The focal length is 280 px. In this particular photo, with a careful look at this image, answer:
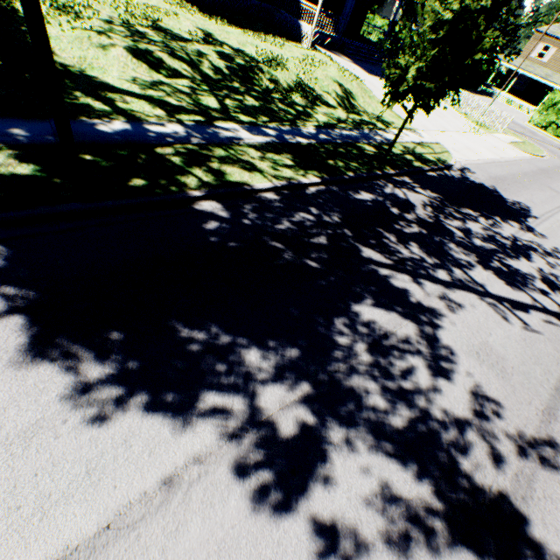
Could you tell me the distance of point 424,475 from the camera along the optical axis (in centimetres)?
358

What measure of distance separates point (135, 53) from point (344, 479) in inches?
510

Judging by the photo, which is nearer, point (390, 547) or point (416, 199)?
point (390, 547)

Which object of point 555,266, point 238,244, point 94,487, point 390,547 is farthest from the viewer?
point 555,266

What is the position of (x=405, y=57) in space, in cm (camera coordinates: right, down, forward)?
(341, -605, 761)

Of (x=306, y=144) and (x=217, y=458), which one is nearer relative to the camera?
(x=217, y=458)

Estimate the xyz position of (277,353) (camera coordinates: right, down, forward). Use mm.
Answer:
(-32, 1087, 4117)

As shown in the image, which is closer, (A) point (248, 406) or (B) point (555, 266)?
(A) point (248, 406)

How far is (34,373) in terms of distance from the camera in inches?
123

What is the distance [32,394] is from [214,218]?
3927 millimetres

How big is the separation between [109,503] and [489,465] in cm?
473

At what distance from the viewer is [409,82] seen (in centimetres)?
795

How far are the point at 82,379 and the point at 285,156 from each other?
24.4 feet

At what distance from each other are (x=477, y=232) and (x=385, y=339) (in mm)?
6545

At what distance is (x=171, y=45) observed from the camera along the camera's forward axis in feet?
35.1

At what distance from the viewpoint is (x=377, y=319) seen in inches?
203

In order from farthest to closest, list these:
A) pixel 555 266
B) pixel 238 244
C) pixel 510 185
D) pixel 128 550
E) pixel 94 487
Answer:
1. pixel 510 185
2. pixel 555 266
3. pixel 238 244
4. pixel 94 487
5. pixel 128 550

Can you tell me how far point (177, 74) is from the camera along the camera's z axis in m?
9.93

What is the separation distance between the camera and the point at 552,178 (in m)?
17.4

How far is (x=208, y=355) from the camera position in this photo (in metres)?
3.81

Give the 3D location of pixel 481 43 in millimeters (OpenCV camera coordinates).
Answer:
(4873, -5719, 6766)

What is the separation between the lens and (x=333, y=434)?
3.60 meters

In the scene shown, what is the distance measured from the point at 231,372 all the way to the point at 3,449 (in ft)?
7.48
